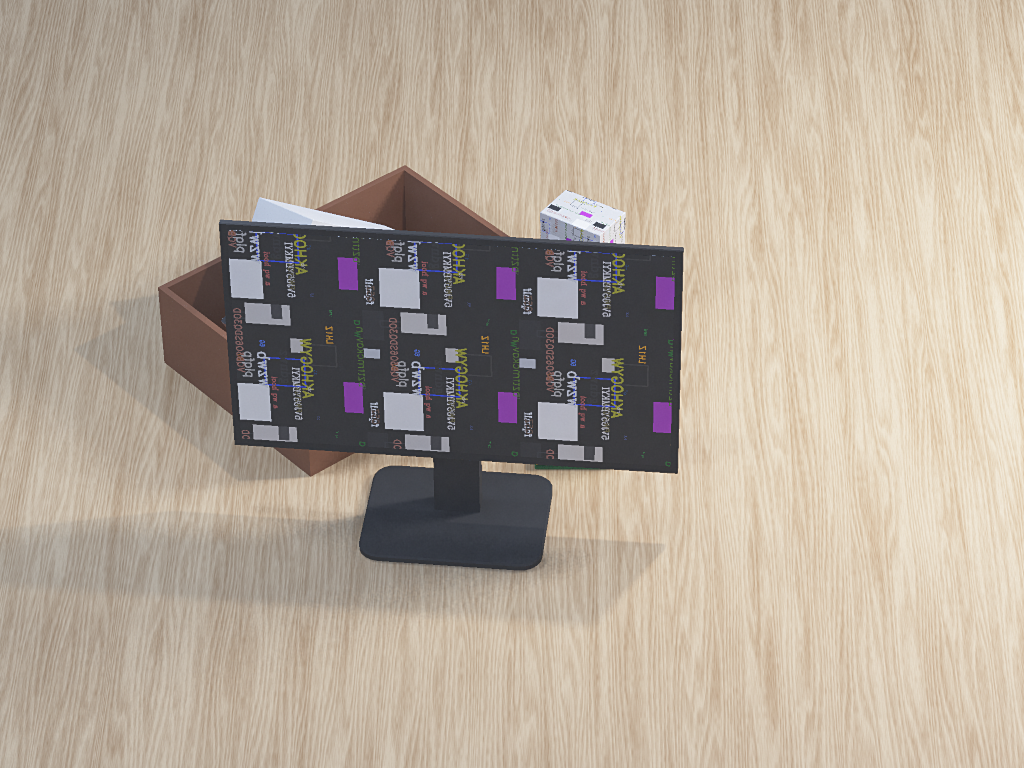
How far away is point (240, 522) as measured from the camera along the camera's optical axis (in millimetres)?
4457

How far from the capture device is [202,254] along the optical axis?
4.880 meters

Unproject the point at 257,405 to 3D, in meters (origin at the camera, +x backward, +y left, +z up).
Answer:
(-4.373, 0.301, -0.025)

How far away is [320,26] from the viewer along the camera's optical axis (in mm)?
5305

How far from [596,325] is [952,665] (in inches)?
22.27

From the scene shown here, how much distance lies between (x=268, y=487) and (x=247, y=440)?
116mm

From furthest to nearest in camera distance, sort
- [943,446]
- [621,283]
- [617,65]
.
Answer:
[617,65] > [943,446] > [621,283]

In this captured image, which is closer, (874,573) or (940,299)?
(874,573)

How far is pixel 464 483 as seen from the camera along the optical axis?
14.522ft

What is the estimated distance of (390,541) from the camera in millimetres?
4412

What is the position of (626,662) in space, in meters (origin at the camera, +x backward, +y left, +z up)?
(-4.259, -0.132, -0.321)

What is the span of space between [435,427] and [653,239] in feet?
2.127

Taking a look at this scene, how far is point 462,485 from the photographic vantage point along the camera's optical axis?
4.429m

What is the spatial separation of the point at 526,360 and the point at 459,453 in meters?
0.168

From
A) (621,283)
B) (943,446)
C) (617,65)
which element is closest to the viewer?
(621,283)

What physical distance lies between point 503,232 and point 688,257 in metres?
0.290

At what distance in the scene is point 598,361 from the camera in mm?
4274

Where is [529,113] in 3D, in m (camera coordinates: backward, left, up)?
(-5.129, -0.024, 0.375)

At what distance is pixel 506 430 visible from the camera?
4.354 m

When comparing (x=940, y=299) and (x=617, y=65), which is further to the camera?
(x=617, y=65)

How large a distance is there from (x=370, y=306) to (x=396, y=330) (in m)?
0.044

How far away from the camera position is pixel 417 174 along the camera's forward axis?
15.784 ft
